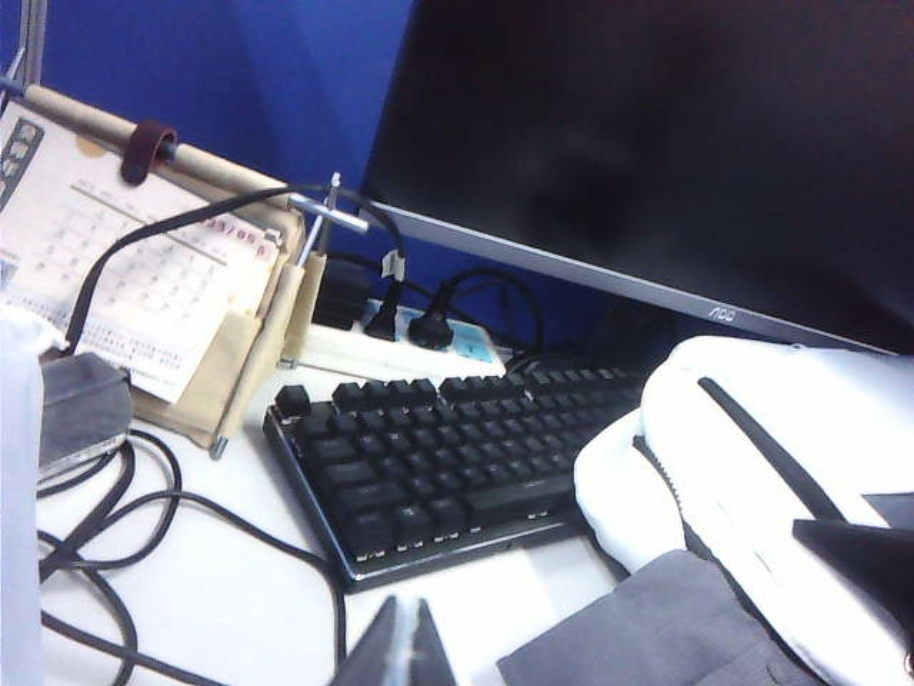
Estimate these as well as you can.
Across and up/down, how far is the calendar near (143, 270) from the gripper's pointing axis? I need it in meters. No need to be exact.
It's 0.18 meters to the left and 0.06 meters down.
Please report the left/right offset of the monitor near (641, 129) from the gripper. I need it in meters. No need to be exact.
0.12 meters to the right, more or less.
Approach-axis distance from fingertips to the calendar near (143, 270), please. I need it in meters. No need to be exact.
0.28 meters in the pointing direction.
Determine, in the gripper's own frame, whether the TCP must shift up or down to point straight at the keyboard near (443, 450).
Shift down.
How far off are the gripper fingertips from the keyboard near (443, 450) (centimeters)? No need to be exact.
30 centimeters, roughly.
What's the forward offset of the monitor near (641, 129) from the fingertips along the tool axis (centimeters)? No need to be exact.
39 centimeters in the pointing direction.
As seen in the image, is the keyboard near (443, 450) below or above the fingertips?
In the image, the keyboard near (443, 450) is above the fingertips.
